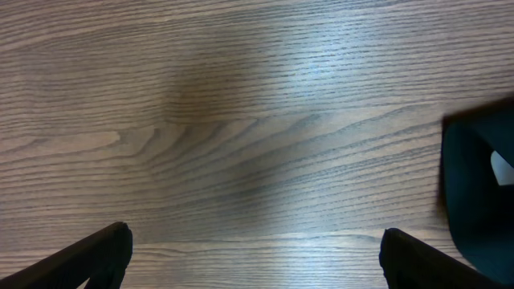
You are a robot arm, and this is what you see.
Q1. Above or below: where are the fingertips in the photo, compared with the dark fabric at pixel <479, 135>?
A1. In the photo, the fingertips are below the dark fabric at pixel <479, 135>.

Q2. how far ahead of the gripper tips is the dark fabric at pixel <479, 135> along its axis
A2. 13.2 cm ahead.

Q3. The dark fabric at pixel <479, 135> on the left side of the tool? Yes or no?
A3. No

